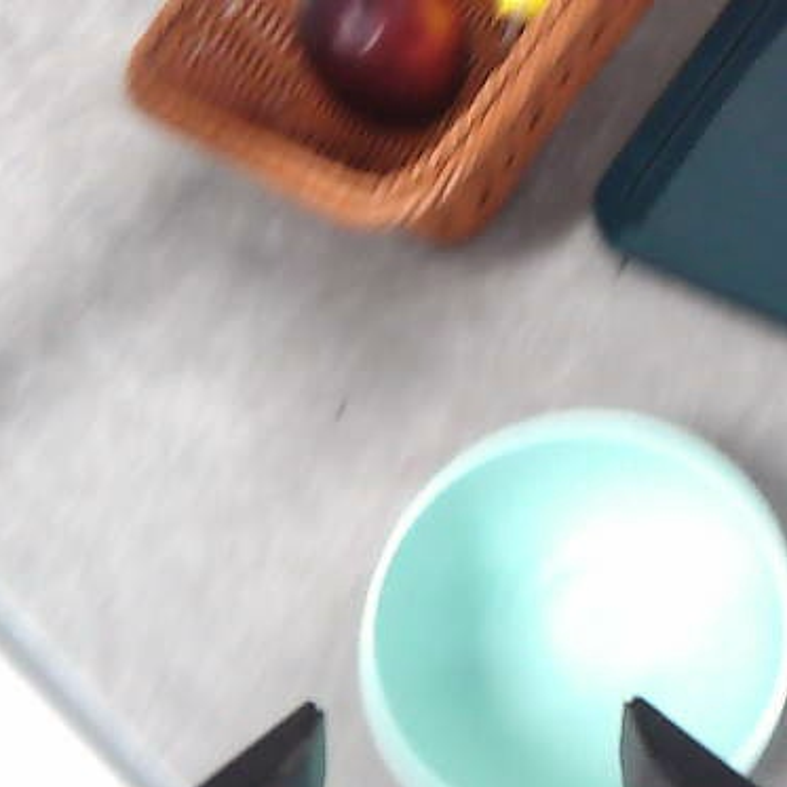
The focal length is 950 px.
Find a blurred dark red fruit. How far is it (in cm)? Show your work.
Position in the image: (391, 47)
Opposite edges: (311, 61), (465, 61)
Size in the image = 465 - 311 = 154 px
Actual size ≈ 6.0 cm
Distance = focal length · actual size / size in the image = 950 · 6.0 / 154 = 37.0 cm
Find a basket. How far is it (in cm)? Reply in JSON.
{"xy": [412, 171], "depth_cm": 32.1}
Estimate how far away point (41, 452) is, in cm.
43.0
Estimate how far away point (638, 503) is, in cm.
29.5
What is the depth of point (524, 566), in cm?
30.9
